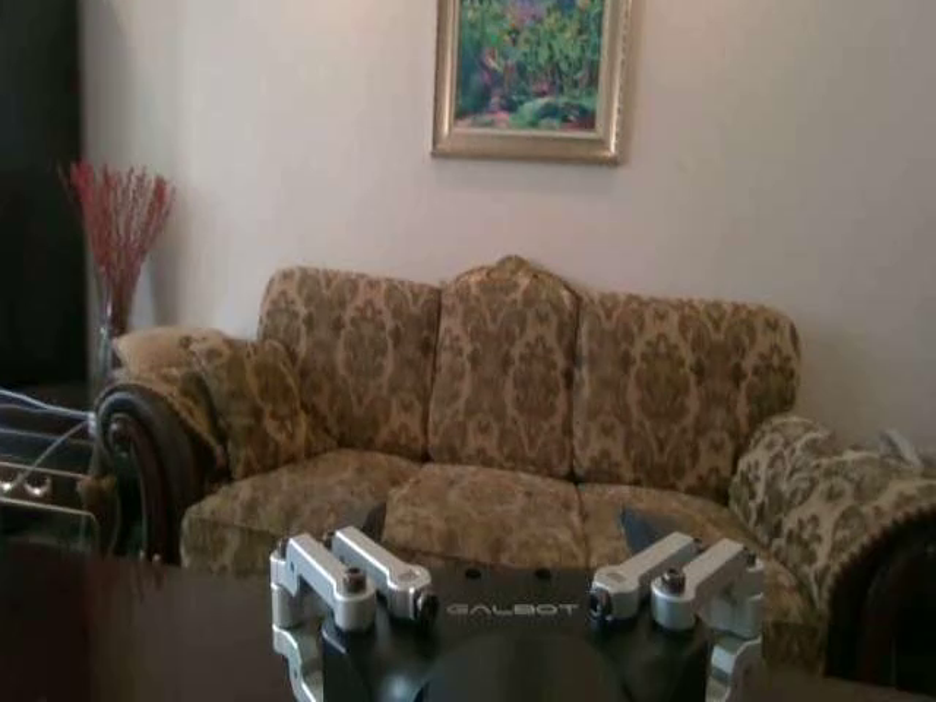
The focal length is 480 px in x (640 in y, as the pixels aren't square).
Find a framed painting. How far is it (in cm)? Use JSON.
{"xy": [531, 72], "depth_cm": 200.0}
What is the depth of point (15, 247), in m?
2.085
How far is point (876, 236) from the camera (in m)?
1.829
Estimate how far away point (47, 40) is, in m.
2.173
